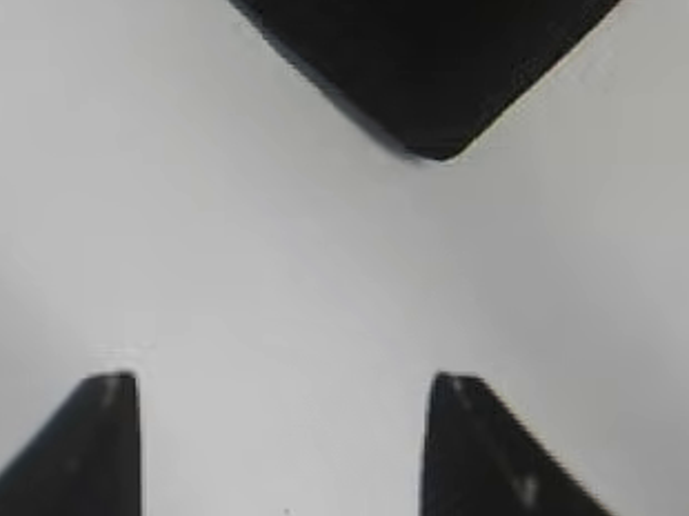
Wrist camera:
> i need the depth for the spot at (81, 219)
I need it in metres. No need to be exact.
0.30 m
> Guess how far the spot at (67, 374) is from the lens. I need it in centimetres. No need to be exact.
29 cm
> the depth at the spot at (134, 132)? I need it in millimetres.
302 mm
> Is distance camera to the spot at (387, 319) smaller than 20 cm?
no
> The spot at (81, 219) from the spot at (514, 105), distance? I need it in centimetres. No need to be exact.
14 cm
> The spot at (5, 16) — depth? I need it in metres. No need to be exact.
0.30 m
